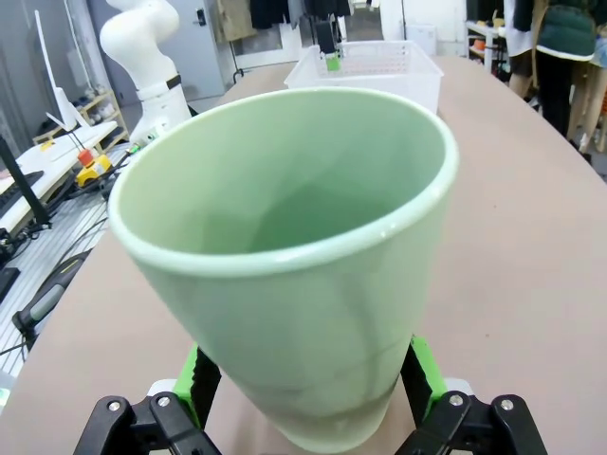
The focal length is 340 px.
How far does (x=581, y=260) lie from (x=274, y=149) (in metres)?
0.271

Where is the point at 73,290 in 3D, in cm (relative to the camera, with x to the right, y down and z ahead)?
(-23.3, 4.9, 29.0)

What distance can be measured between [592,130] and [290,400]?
2255 millimetres

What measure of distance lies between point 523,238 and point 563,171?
154 mm

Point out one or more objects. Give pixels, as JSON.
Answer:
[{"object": "cup", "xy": [295, 246]}]

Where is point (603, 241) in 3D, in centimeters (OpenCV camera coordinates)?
(27.5, -0.1, 23.2)

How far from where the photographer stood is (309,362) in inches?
2.91

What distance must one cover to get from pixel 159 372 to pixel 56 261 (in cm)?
54.5

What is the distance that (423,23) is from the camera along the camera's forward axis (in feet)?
10.309

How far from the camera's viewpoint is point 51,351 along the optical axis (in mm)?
235

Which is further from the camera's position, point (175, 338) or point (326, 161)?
point (175, 338)

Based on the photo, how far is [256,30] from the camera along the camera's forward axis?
3.219m

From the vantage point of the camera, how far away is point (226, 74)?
3.537 metres

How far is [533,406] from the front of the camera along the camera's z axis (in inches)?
6.14

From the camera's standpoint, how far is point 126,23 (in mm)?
562

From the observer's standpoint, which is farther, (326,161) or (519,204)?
(519,204)

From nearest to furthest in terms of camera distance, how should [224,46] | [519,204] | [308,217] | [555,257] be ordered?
[308,217], [555,257], [519,204], [224,46]

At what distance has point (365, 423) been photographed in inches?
5.10
